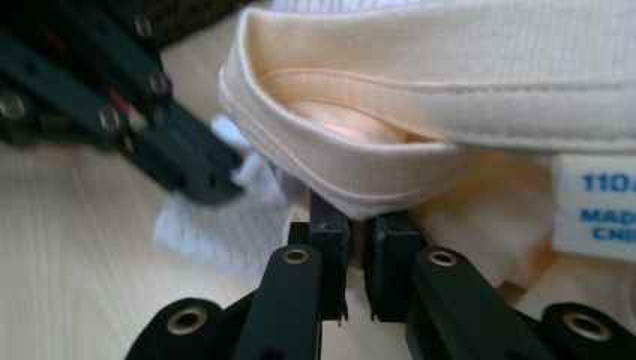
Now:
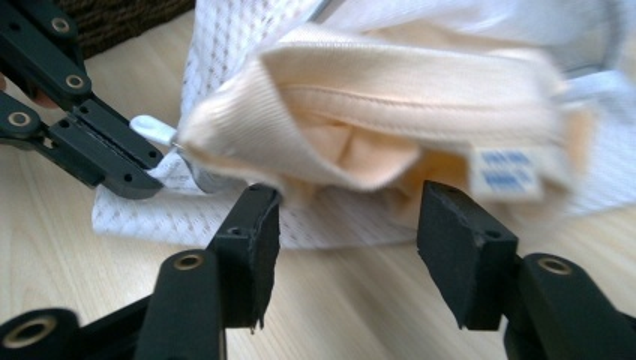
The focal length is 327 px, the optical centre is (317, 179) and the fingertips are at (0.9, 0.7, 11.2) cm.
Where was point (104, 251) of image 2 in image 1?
[159, 266]
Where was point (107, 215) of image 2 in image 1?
[172, 227]
